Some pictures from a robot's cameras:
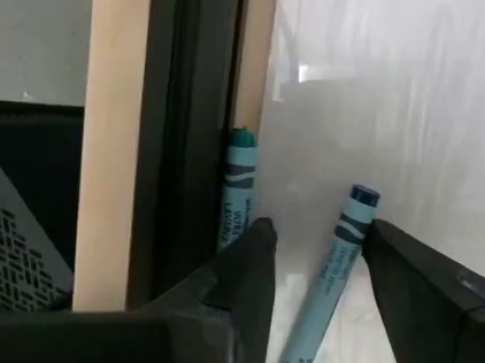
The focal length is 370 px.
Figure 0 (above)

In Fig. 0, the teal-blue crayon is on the right.
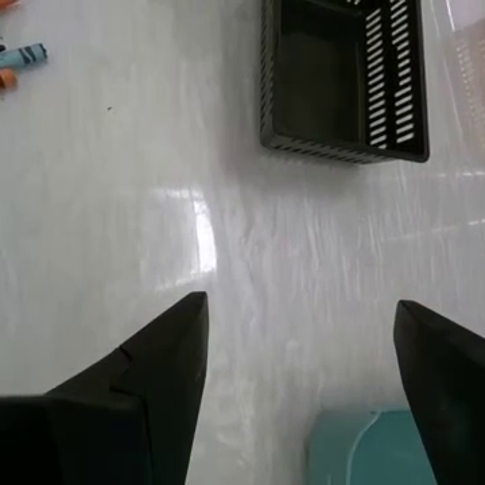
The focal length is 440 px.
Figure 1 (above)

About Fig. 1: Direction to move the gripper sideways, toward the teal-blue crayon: left.
